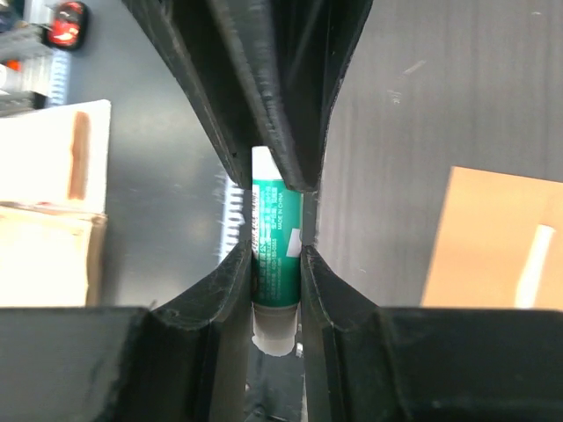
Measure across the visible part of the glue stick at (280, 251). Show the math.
Physical size: about 1.7 cm
Endpoints: (253, 251), (300, 251)
Size in the image = 300 - 253 = 47 px
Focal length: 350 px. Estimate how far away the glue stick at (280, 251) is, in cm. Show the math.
Distance = focal length * physical size / size in the image = 350 * 1.7 / 47 = 12.7 cm
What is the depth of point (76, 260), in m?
0.501
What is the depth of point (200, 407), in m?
0.064
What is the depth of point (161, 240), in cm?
49.3
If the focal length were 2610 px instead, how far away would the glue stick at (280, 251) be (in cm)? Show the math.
Distance = focal length * physical size / size in the image = 2610 * 1.7 / 47 = 94.4 cm
